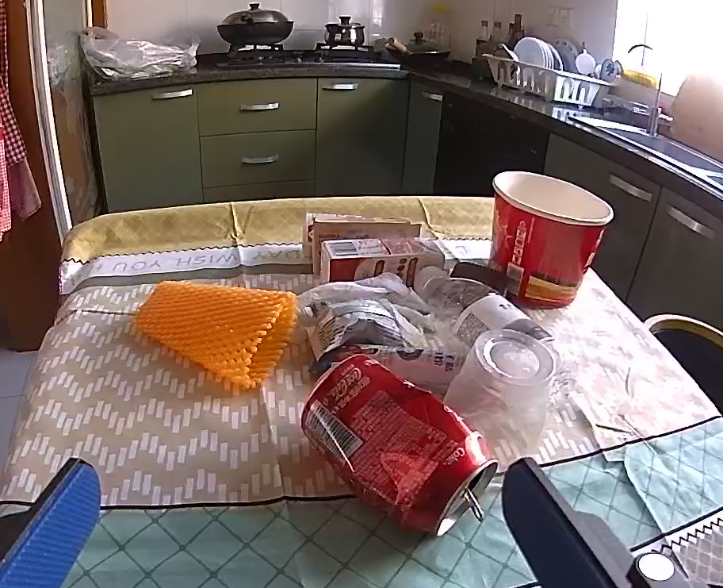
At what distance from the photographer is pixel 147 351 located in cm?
37.4

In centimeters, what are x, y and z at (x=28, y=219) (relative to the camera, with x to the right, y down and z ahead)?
(-94.5, -23.4, 115.3)

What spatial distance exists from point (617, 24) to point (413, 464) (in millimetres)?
1856

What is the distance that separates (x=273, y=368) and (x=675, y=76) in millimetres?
1758

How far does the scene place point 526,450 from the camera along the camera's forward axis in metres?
0.312

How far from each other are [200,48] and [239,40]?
30.3 centimetres

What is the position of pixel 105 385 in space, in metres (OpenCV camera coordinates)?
(-0.197, 0.069, 0.335)

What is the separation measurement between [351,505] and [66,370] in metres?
0.255

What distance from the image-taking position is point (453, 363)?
1.132 ft

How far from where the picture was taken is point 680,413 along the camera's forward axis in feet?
1.176

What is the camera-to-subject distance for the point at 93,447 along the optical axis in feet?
0.929

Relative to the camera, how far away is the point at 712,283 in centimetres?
78.8

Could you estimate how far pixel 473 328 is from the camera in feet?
1.187

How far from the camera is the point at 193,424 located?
0.314 m

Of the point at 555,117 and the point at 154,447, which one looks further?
the point at 555,117

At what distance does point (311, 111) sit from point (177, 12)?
86.7 cm

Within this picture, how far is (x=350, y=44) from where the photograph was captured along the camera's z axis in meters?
1.974

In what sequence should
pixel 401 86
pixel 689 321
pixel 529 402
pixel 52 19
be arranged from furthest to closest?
pixel 401 86 → pixel 52 19 → pixel 689 321 → pixel 529 402

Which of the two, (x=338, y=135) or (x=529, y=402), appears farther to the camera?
(x=338, y=135)

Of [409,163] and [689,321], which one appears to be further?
[409,163]

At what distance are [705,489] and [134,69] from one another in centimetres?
193.6

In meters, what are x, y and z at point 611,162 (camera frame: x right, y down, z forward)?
(0.592, -0.313, 1.011)

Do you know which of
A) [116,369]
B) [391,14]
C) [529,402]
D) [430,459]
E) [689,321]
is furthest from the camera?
[391,14]
